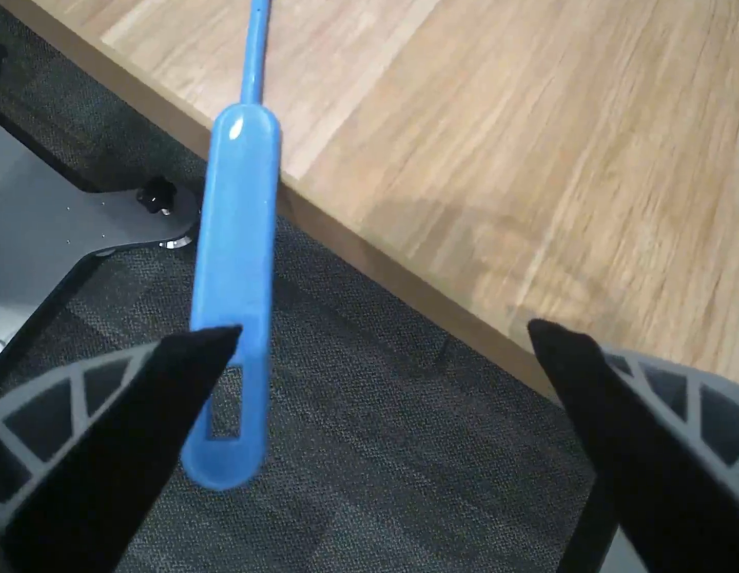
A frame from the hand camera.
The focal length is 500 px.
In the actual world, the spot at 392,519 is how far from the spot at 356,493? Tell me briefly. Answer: roughly 7.5 centimeters
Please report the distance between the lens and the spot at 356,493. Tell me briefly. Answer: Roughly 86.3 centimeters from the viewpoint.
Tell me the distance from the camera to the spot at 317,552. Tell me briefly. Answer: About 83.4 centimeters from the camera.
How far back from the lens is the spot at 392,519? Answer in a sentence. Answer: The camera is 86.1 centimeters from the spot at 392,519.
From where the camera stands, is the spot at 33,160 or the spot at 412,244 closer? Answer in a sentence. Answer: The spot at 412,244 is nearer.
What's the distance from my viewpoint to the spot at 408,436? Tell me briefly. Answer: Roughly 89.4 centimeters.
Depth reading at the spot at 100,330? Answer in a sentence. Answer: Its depth is about 85.5 centimeters.
